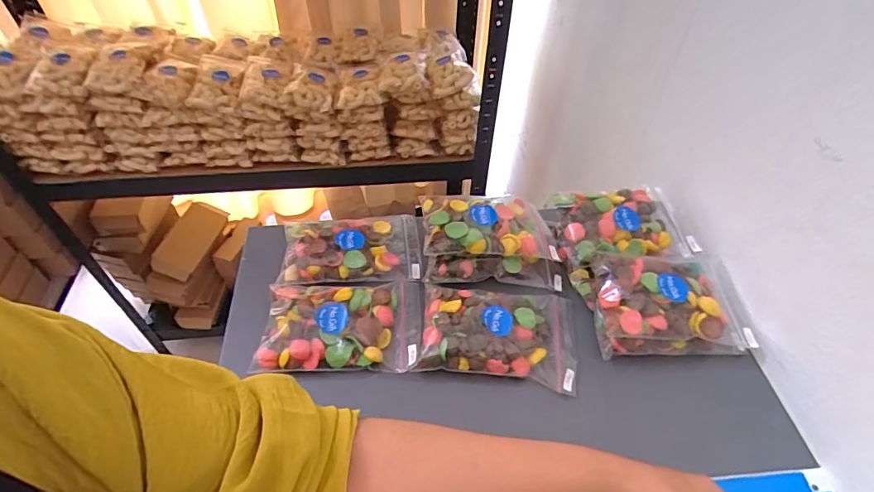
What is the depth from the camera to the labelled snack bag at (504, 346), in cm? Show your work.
Edges: (422, 324), (575, 348)
Real size across the view ~ 14.4 cm
Size in the image = sqrt((575 - 422)**2 + (348 - 324)**2) = 155 px
Focal length ~ 470 px
Distance from the camera = focal length * real size / size in the image = 470 * 14.4 / 155 = 43.7 cm
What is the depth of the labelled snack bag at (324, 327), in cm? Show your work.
Edges: (261, 335), (419, 337)
Real size across the view ~ 14.9 cm
Size in the image = sqrt((419 - 261)**2 + (337 - 335)**2) = 158 px
Distance from the camera = focal length * real size / size in the image = 470 * 14.9 / 158 = 44.3 cm
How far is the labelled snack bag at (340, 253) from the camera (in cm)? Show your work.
Edges: (284, 252), (420, 247)
Real size across the view ~ 14.8 cm
Size in the image = sqrt((420 - 284)**2 + (252 - 247)**2) = 136 px
Distance from the camera = focal length * real size / size in the image = 470 * 14.8 / 136 = 51.1 cm
